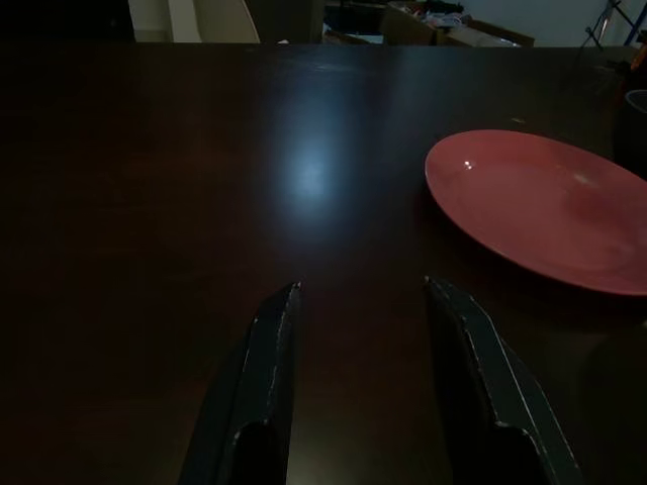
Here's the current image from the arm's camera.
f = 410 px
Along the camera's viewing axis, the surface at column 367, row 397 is 191 mm out.
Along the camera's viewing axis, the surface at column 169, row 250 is 261 mm out.
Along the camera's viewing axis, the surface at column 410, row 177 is 360 mm out.
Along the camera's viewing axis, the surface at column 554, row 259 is 291 mm out.
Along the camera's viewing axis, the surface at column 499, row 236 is 297 mm out.
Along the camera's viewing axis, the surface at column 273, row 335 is 83 mm out.
